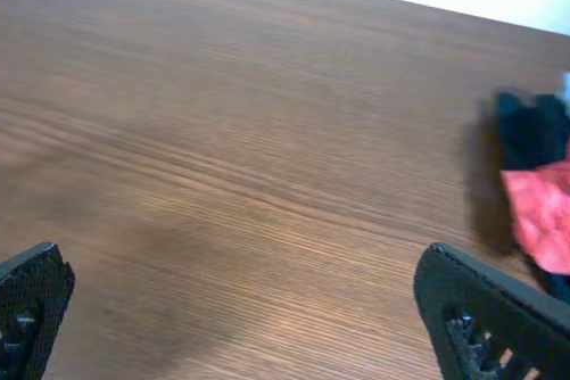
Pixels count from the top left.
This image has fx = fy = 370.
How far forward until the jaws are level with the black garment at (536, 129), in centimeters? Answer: Something like 24.0cm.
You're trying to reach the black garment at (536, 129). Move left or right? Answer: Right, as far as I can tell.
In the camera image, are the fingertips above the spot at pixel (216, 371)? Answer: Yes.
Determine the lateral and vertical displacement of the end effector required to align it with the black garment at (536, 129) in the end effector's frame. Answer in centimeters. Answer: Move the gripper 25.9cm right and 2.7cm down.
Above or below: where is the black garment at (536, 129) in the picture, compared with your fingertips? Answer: The black garment at (536, 129) appears above the fingertips in the picture.
